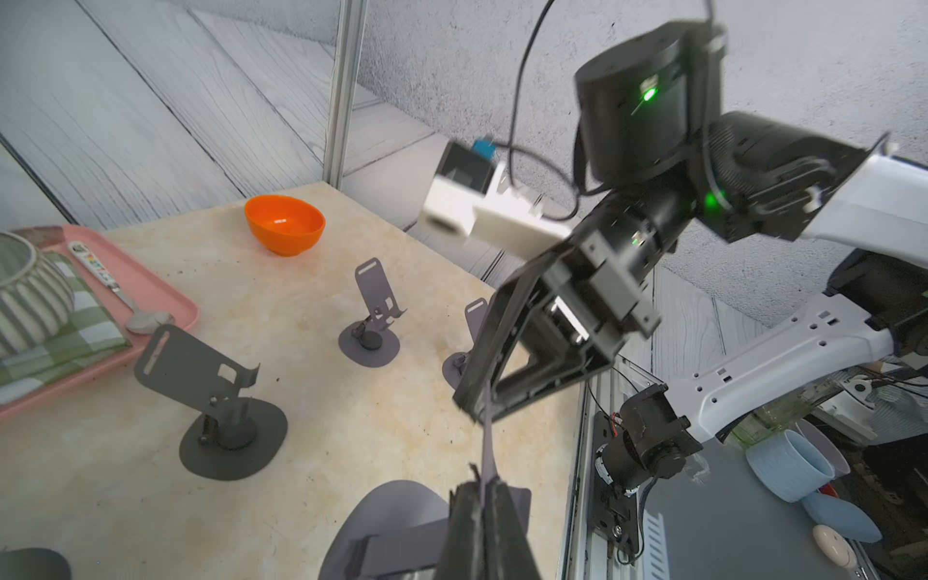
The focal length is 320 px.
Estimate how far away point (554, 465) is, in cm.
46.3
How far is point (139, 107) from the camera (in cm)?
41.9
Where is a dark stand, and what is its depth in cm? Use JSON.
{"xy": [233, 440], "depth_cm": 31.9}
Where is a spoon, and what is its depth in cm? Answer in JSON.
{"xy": [146, 321], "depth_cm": 35.4}
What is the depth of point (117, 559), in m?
0.24
